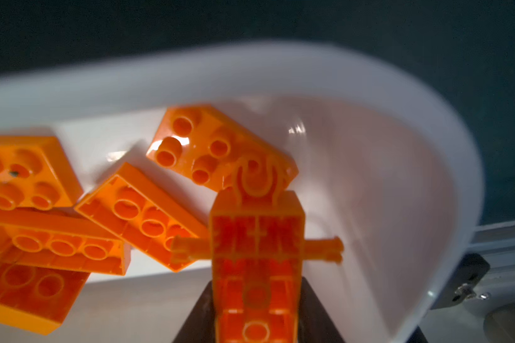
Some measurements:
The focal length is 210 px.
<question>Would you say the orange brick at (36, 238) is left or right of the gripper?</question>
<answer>left</answer>
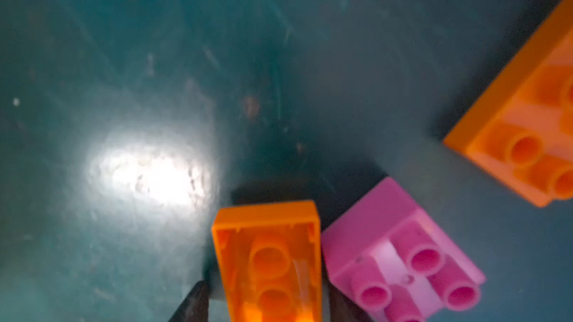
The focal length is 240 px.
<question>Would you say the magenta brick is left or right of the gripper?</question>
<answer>right</answer>
